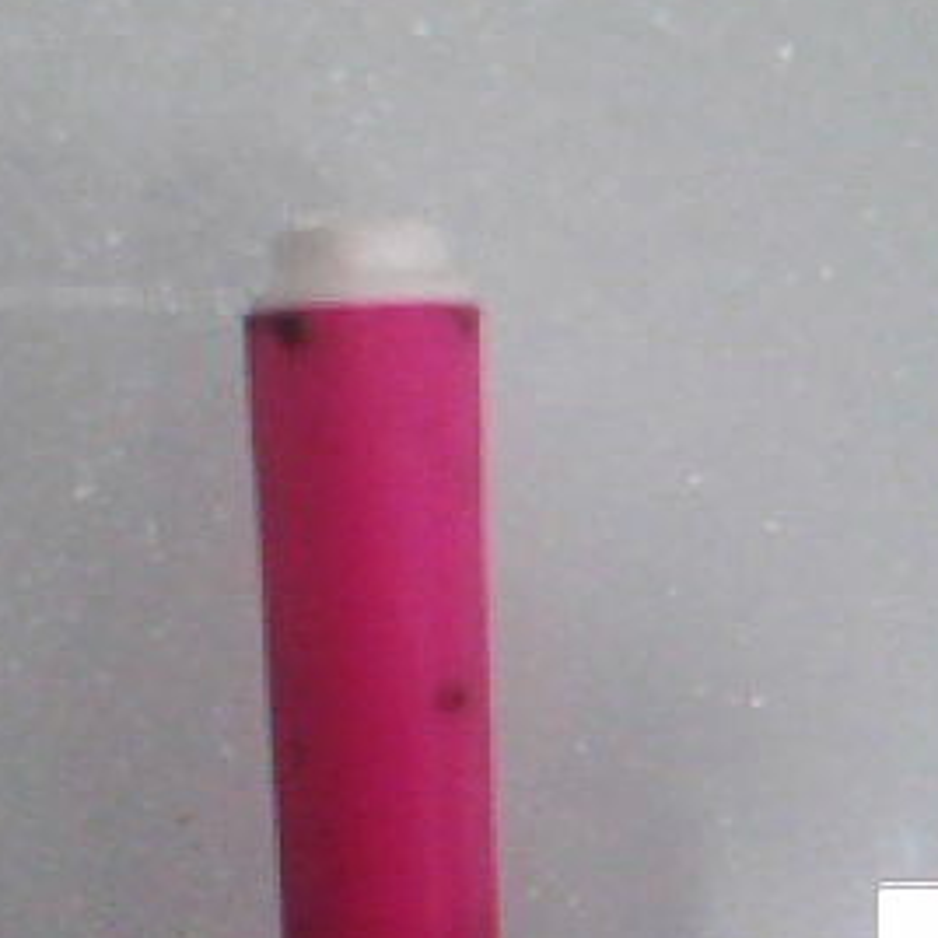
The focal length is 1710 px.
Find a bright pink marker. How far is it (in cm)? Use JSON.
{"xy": [362, 334], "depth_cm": 10.8}
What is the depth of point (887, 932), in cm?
13.4
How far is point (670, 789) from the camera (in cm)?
13.1
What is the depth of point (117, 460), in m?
0.124
